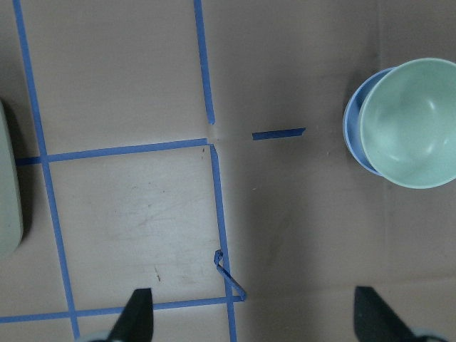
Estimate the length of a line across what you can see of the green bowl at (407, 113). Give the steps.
Actual size ~ 13.9 cm
Edge pixels: (407, 63), (407, 187)
Size in the image = 187 - 63 = 124 px
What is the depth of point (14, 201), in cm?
44.2
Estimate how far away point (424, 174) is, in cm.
39.2
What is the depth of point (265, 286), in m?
0.488
